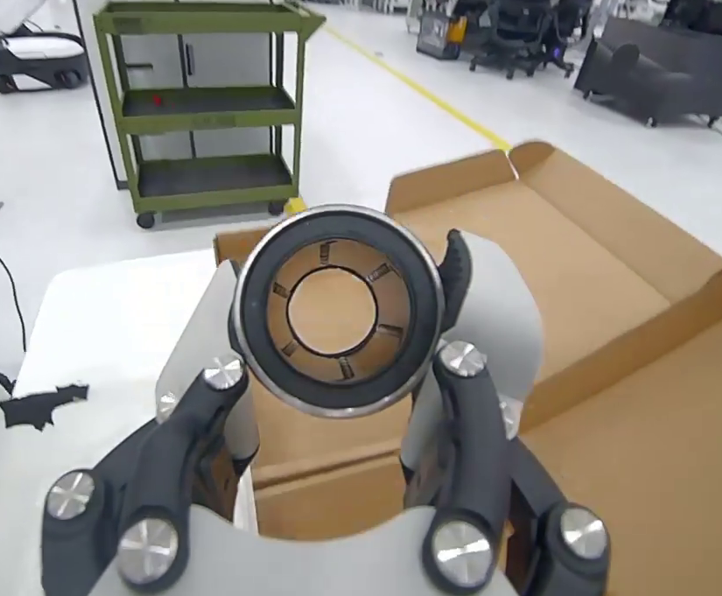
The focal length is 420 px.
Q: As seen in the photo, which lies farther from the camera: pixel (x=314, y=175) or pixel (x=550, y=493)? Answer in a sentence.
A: Measured from the camera, the farther of pixel (x=314, y=175) and pixel (x=550, y=493) is pixel (x=314, y=175).
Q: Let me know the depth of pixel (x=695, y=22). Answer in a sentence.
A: Seen from the camera, pixel (x=695, y=22) lies at a depth of 262.8 centimetres.
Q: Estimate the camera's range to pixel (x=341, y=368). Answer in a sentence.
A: The distance between the lens and pixel (x=341, y=368) is 10.8 centimetres.
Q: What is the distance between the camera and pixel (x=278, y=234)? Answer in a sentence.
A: The camera sees pixel (x=278, y=234) at a depth of 10.1 centimetres.
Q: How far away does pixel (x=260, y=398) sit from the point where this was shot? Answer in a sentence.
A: In this image, the depth of pixel (x=260, y=398) is roughly 42.2 centimetres.
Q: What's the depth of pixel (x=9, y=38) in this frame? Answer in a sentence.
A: In this image, the depth of pixel (x=9, y=38) is roughly 238.2 centimetres.
